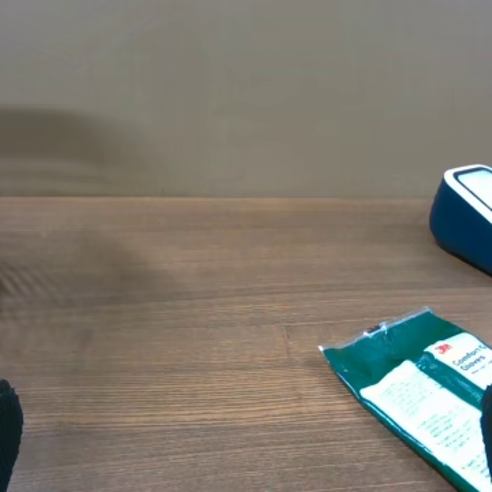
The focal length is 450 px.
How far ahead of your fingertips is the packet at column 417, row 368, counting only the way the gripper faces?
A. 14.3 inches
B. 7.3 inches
B. 7.3 inches
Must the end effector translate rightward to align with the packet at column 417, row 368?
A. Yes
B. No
A. Yes
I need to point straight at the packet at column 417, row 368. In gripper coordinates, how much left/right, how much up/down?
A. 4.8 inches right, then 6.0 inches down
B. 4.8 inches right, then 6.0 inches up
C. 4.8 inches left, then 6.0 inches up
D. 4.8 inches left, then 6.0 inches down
A. 4.8 inches right, then 6.0 inches down
